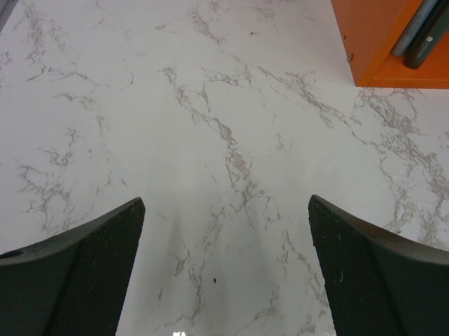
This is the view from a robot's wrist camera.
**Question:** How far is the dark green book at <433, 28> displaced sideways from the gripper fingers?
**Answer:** Right by 18.5 centimetres

